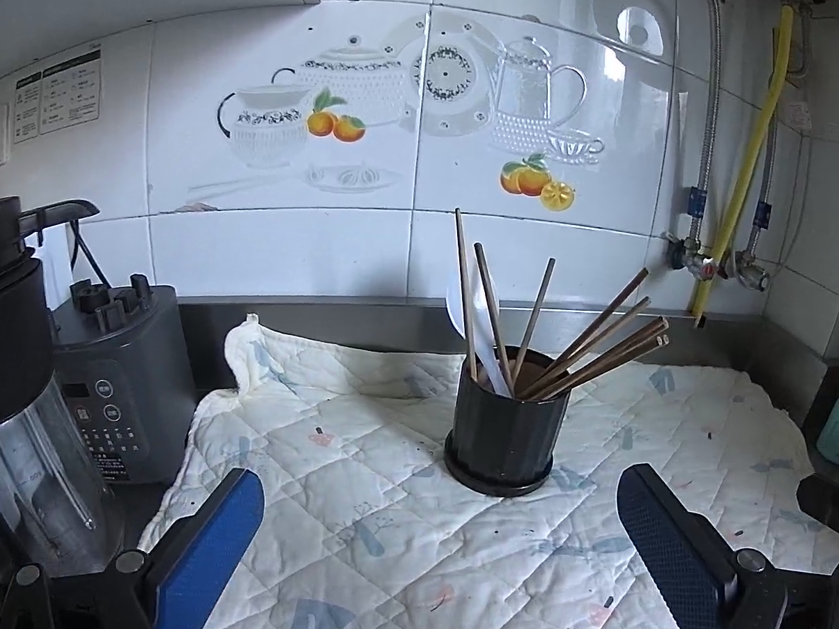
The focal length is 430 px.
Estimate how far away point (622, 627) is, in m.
0.258
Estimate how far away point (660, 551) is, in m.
0.081
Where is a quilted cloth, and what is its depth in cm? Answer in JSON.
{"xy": [396, 616], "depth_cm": 26.8}
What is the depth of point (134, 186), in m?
0.402
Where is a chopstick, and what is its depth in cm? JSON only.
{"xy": [516, 367], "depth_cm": 42.8}
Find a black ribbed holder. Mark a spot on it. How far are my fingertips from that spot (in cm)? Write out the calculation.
Where the fingertips would meet: at (437, 455), depth ≈ 13.1 cm
Black ribbed holder: at (501, 439), depth ≈ 37.0 cm
Forward = object depth - fingertip depth = 37.0 - 13.1 = 23.9 cm
Right of the fingertips ≈ 5.6 cm
Down from the fingertips ≈ 5.0 cm
Distance = √(forward² + right² + down²) = √(23.9² + 5.6² + 5.0²) = 25.1 cm
